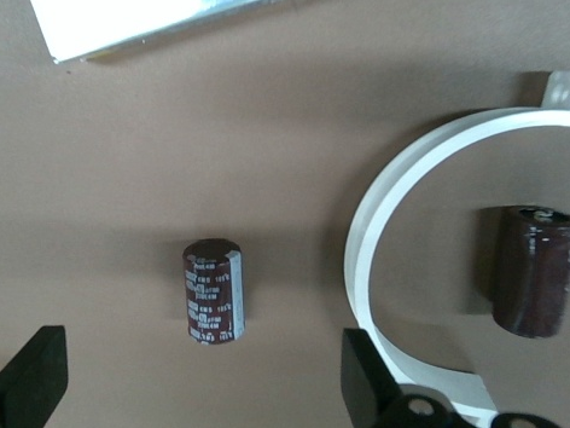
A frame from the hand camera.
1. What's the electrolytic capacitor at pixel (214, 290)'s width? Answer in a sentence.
That'd be about 0.029 m.
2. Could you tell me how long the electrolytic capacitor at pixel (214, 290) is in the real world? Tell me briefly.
Approximately 0.053 m.
